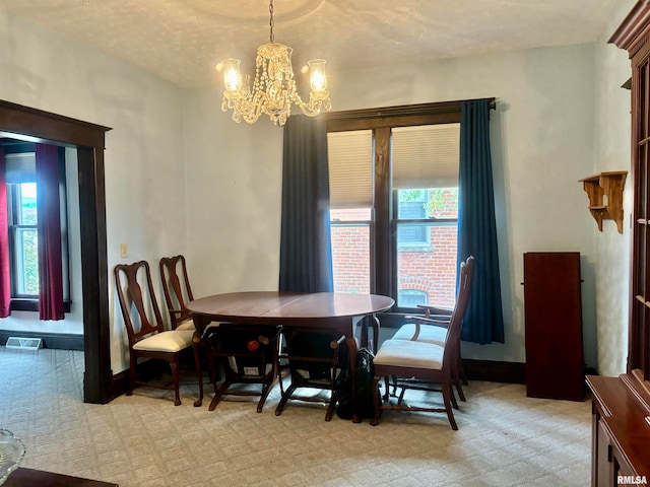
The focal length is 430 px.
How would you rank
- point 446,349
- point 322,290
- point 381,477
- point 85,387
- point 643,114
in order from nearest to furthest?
point 643,114 → point 381,477 → point 446,349 → point 85,387 → point 322,290

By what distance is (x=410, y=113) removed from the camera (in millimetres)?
3889

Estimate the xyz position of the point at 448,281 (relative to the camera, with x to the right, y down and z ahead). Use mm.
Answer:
(1118, 345, 3930)

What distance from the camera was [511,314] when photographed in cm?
373

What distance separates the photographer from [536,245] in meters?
3.67

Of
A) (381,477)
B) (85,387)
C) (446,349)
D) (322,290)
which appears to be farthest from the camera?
(322,290)

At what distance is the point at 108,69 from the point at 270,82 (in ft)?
5.82

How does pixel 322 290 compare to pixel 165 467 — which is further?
pixel 322 290

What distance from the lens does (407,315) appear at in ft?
12.8

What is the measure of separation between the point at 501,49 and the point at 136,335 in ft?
12.8

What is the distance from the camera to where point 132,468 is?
251 cm

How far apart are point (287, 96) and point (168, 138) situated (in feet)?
6.80

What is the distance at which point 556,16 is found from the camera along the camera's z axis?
3.01m

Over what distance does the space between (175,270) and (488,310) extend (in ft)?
9.65

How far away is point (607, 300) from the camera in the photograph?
3174 mm

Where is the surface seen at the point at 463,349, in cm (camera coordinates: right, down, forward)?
(124, 95, 387)

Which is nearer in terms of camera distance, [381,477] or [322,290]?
[381,477]

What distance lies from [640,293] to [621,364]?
1.47 meters

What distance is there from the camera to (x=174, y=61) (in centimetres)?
379

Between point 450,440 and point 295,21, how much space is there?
2984 mm

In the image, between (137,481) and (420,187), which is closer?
(137,481)

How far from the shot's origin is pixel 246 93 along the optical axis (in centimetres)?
279

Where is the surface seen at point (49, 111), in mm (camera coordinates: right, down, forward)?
(-1960, -942, 3084)
